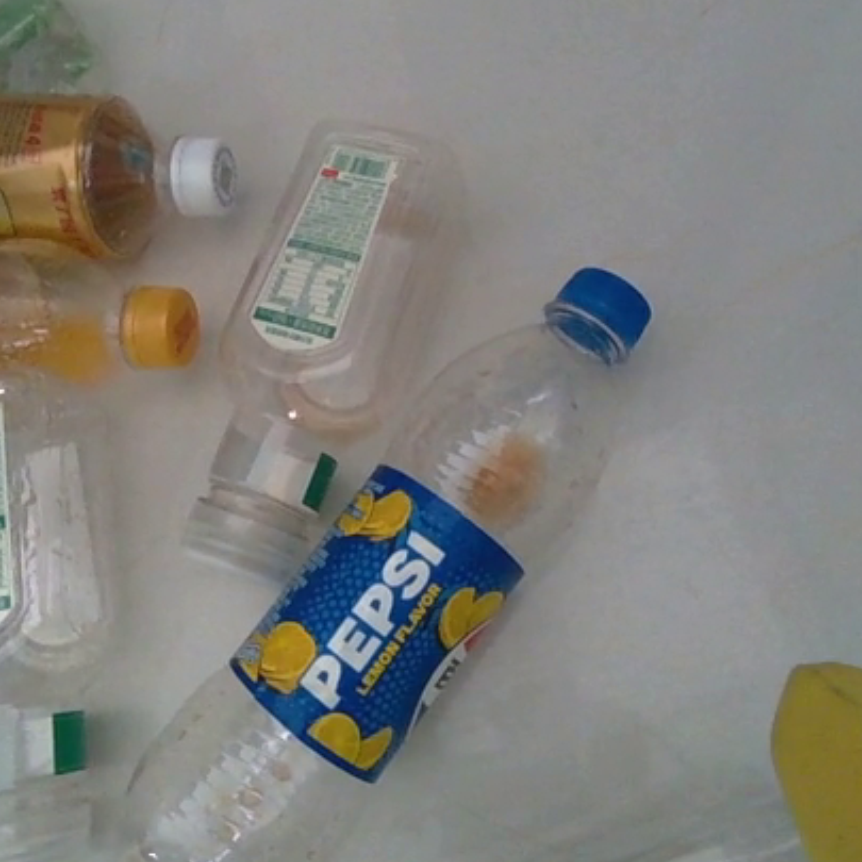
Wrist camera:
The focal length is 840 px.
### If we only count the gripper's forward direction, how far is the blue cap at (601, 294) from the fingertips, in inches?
7.3

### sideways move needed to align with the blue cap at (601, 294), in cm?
7.8 to the right

